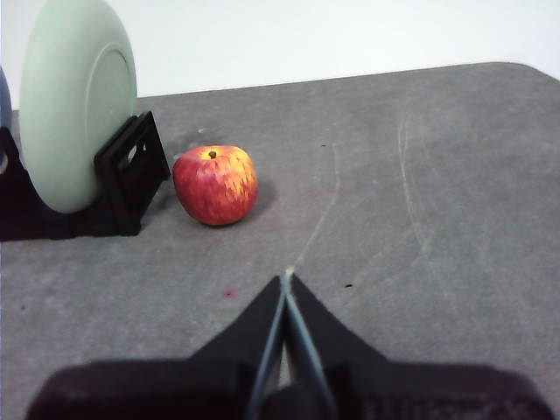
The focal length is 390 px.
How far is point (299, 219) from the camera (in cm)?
36.7
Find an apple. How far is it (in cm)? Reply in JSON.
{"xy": [214, 177], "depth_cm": 33.1}
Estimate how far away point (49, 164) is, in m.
0.296
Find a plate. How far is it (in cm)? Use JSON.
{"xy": [79, 78], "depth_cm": 29.6}
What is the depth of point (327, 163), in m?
0.451
